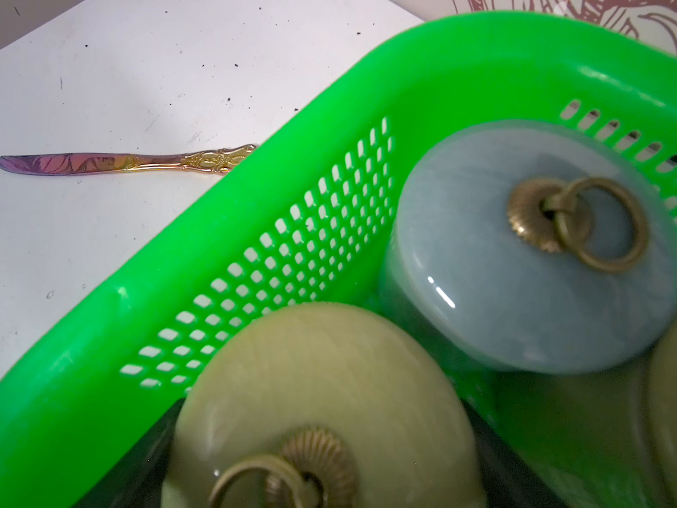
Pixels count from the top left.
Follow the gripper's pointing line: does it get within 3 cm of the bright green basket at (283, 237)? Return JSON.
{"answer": false}

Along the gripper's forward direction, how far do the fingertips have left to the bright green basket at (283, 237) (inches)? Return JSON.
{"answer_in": 1.4}

